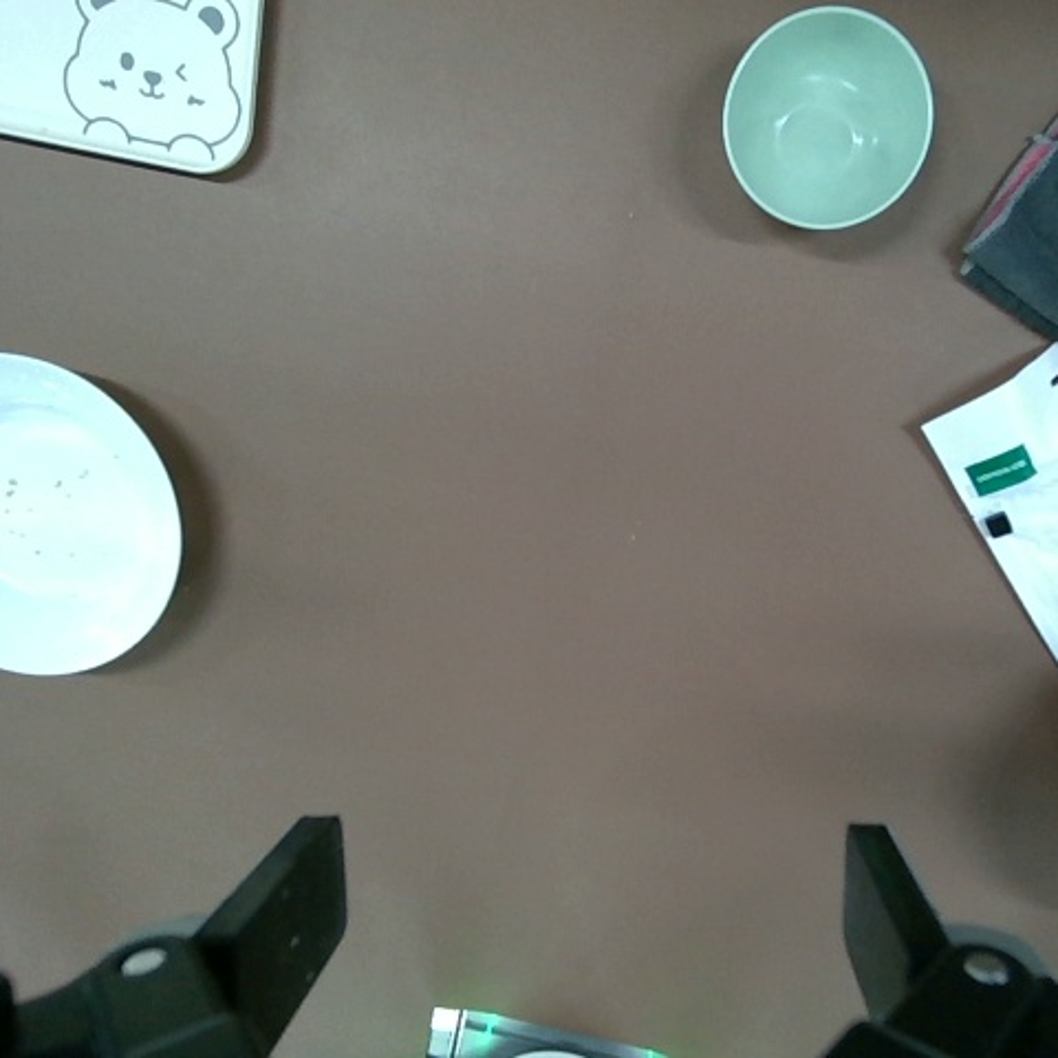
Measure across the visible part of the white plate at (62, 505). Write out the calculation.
Real size: about 21.0 cm
Edges: (63, 371), (63, 673)
Size in pixels = 673 - 371 = 302 px
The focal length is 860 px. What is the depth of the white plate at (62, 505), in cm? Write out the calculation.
Depth = focal length * real size / size in pixels = 860 * 21.0 / 302 = 59.8 cm
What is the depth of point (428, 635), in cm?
61.4
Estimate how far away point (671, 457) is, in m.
0.582
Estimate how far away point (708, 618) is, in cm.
60.4
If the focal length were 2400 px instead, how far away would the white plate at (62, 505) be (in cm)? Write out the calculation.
Depth = focal length * real size / size in pixels = 2400 * 21.0 / 302 = 166.9 cm
